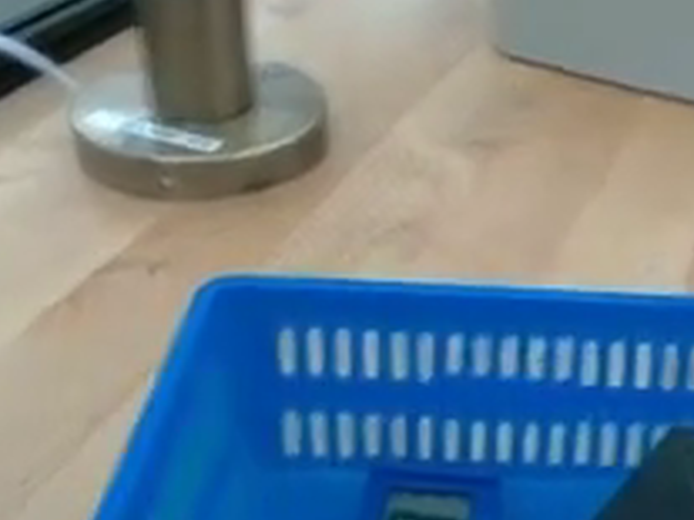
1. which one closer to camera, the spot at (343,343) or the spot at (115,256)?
the spot at (343,343)
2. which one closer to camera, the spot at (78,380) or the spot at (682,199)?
the spot at (78,380)
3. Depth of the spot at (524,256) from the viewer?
about 40 cm
